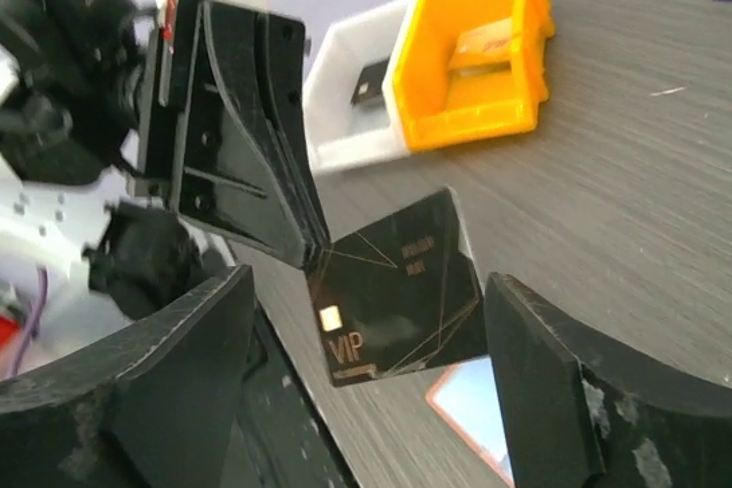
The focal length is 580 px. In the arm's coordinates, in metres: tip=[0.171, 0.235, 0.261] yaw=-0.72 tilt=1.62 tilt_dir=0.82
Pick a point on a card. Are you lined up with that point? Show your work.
Card: pixel (394, 282)
Going straight down, the gripper lands at: (442, 355)
Offset right in the picture ~ -0.011 m
Offset up in the picture ~ 0.026 m
Picture right, in the arm's axes = (cos(yaw), sin(yaw)) = (cos(-0.72), sin(-0.72)) = (0.752, -0.659)
Picture up, in the arm's axes = (-sin(yaw), cos(yaw)) = (0.659, 0.752)
Move = offset right * picture right + offset up * picture up = -0.011 * (0.752, -0.659) + 0.026 * (0.659, 0.752) = (0.009, 0.027) m
New position = tip + move = (0.171, 0.235) + (0.009, 0.027) = (0.180, 0.262) m
Distance to move = sqrt(0.009**2 + 0.027**2) = 0.028 m
Lined up (within 0.02 m)? 0.028 >= 0.02, so no
